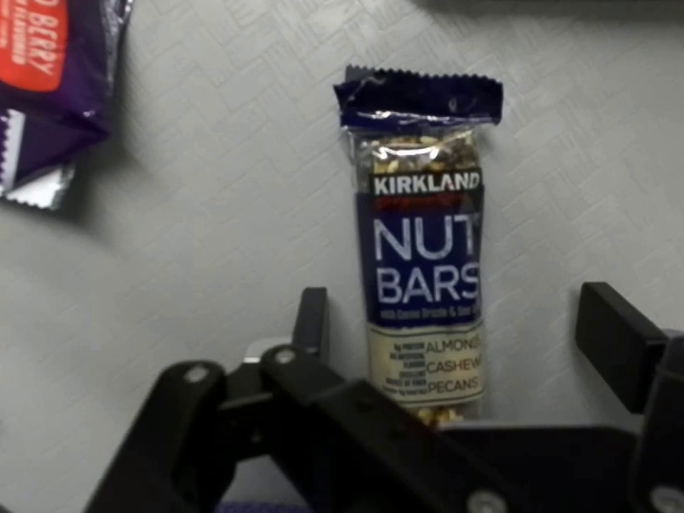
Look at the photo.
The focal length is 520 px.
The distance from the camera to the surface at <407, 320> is 149 millimeters.
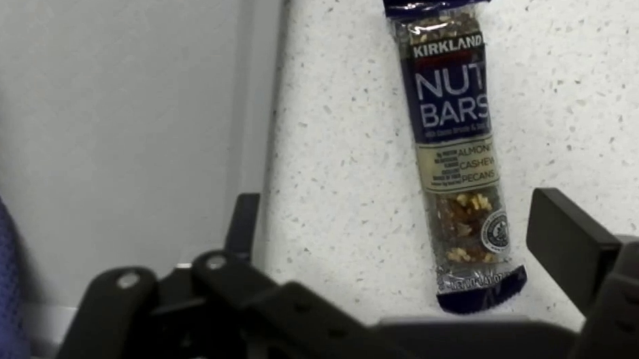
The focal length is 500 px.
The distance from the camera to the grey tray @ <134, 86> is 232 millimeters.
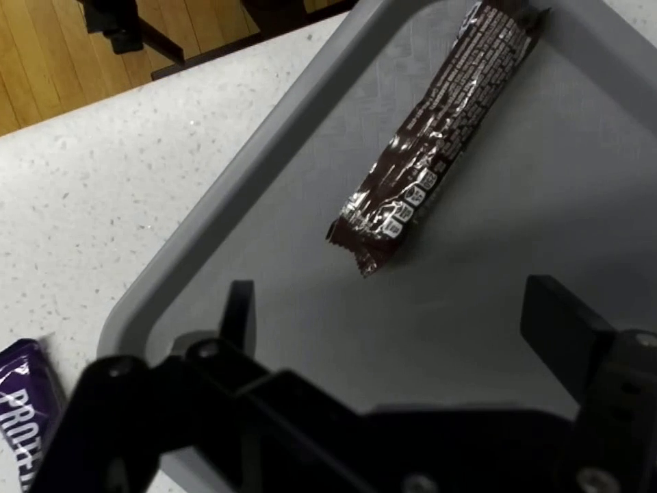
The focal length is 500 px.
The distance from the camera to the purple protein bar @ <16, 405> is 259 millimeters.
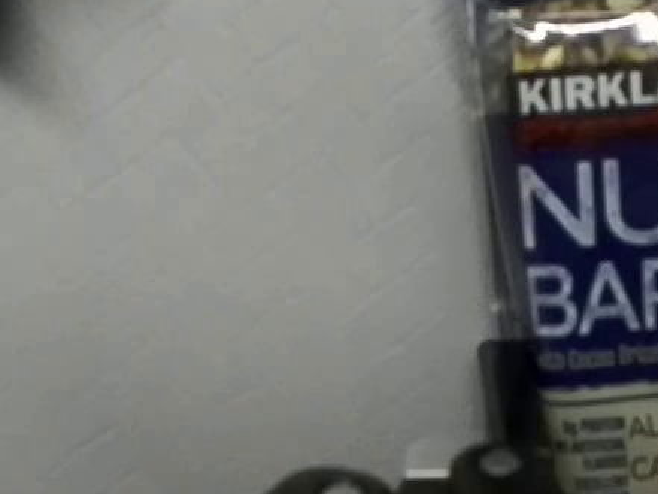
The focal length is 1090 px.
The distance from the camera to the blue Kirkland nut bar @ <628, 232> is 146 millimeters.
